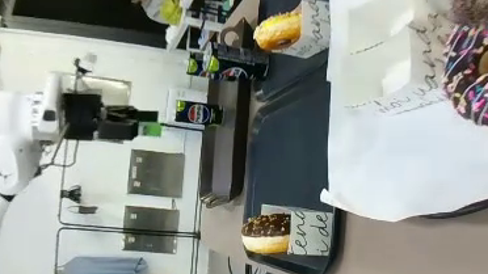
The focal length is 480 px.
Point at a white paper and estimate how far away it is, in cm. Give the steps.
Position in the image: (310, 235)
Opposite edges: (293, 253), (298, 209)
Size in the image = sqrt((298 - 293)**2 + (253 - 209)**2) = 44 px
Physical size ~ 5.3 cm
Distance = focal length * physical size / size in the image = 480 * 5.3 / 44 = 57.8 cm
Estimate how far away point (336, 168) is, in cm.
48.0
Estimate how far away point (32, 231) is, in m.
3.75
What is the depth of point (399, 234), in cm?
43.6
